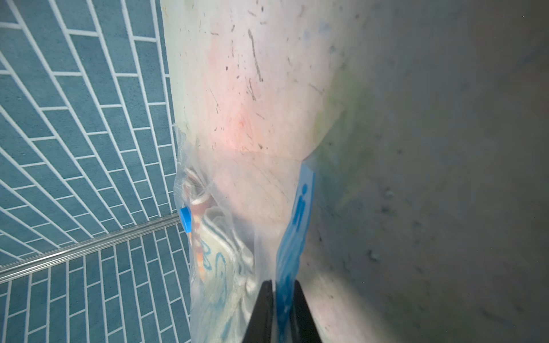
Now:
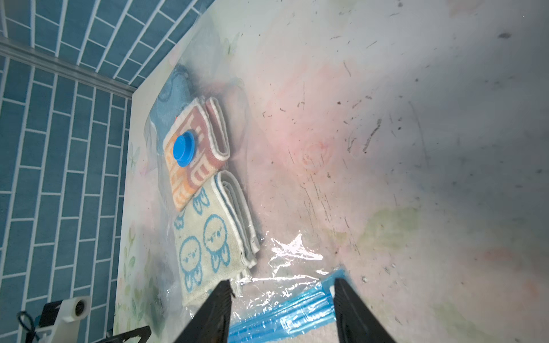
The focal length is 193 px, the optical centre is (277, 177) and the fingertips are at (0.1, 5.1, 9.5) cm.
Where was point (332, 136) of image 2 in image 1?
[240, 103]
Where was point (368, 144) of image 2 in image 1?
[258, 69]
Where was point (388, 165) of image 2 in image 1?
[282, 60]
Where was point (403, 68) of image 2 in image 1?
out of view
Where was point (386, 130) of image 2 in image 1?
[259, 31]
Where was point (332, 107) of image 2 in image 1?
[226, 78]
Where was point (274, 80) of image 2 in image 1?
[203, 112]
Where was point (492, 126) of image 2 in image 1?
out of view
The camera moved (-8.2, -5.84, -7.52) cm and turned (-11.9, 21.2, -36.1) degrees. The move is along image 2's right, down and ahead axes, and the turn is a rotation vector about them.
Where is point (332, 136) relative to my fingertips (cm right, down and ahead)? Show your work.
Match in image 1: (240, 103)
Lens distortion: small
With the camera's turn undone = (240, 103) rotated by (11.9, -21.2, 36.1) degrees = (233, 9)
Shift in y = 9 − 136 = -127 px
Pixels from centre = 9 − 177 = -168 px
Depth = (focal length × move down − pixels from centre × move ahead) / shift = (193 × (-5.84) − (-168) × (-7.52)) / (-127) = (-1127.12 − 1263.36) / (-127) = -2390.48 / (-127) = 18.8 cm
Right of the camera ≈ 5.4 cm
Down from the camera ≈ -3.8 cm
Offset = (right, down, depth) − fingertips = (5.4, -3.8, 18.8) − (0.1, 5.1, 9.5) = (5.3, -8.9, 9.3) cm
Between the fingers? no
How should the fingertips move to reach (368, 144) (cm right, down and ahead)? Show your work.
Match in image 1: (258, 69)
Lens distortion: small
With the camera's turn undone = (258, 69) rotated by (11.9, -21.2, 36.1) degrees = (276, -7)
Shift in y = -7 − 144 = -151 px
Pixels from centre = -7 − 177 = -184 px
Depth = (focal length × move down − pixels from centre × move ahead) / shift = (193 × (-5.84) − (-184) × (-7.52)) / (-151) = (-1127.12 − 1383.68) / (-151) = -2510.8 / (-151) = 16.6 cm
Right of the camera ≈ 7.8 cm
Down from the camera ≈ -2.6 cm
Offset = (right, down, depth) − fingertips = (7.8, -2.6, 16.6) − (0.1, 5.1, 9.5) = (7.7, -7.7, 7.1) cm
Between the fingers? no
